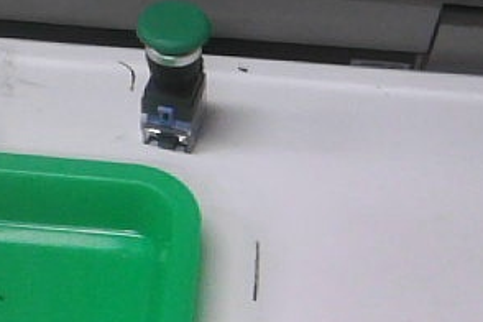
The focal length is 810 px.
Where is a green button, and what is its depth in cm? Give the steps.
Location: (171, 27)
Opposite edges: (137, 27), (211, 27)
Size in pixels = 211 - 137 = 74 px
Actual size ≈ 3.7 cm
Depth = focal length · actual size / size in pixels = 810 · 3.7 / 74 = 40.5 cm
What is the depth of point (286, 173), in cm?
46.0
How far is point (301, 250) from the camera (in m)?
0.427
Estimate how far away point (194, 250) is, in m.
0.386
